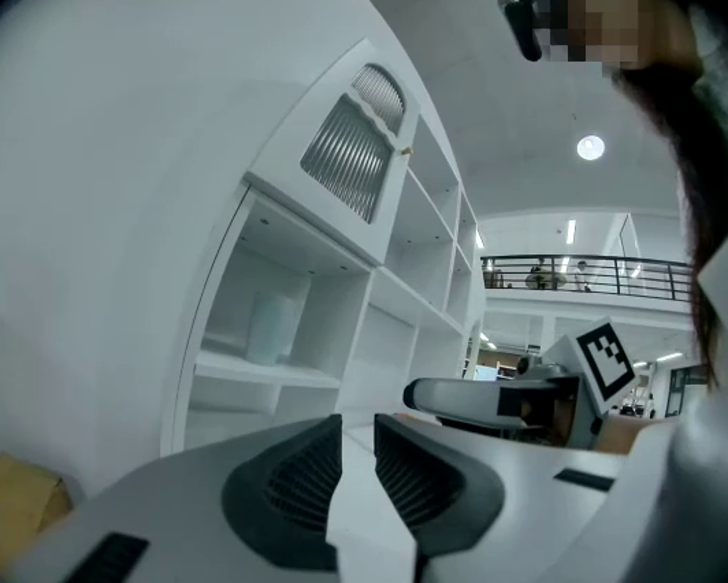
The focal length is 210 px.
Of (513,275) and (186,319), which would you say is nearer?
(186,319)

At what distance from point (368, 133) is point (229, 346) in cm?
55.3

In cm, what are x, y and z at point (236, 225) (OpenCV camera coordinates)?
(-16.2, -8.8, 23.5)

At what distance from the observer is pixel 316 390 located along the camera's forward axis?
0.396 m

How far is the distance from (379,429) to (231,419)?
513mm

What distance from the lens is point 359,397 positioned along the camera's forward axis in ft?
2.404

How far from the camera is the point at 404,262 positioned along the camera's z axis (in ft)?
2.878

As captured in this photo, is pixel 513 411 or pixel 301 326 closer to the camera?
pixel 513 411

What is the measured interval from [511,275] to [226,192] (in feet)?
17.701

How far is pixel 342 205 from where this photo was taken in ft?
1.142

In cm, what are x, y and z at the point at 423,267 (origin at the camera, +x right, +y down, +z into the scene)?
(23.8, -9.8, 81.2)

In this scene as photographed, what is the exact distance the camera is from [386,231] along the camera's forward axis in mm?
436

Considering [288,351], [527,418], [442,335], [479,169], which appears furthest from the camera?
[479,169]

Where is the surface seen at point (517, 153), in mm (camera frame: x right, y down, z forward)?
(3450, -3177, 3655)

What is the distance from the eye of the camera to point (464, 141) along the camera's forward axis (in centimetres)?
393.4

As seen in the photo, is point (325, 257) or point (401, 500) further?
point (325, 257)

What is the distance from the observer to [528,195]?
3.937 meters

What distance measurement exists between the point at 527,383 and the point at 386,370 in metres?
0.804

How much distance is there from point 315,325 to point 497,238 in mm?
5740

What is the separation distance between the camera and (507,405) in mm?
107

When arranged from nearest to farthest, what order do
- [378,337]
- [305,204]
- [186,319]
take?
[186,319] → [305,204] → [378,337]

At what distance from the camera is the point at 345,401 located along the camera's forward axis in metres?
0.680

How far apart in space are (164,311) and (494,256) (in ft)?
18.376
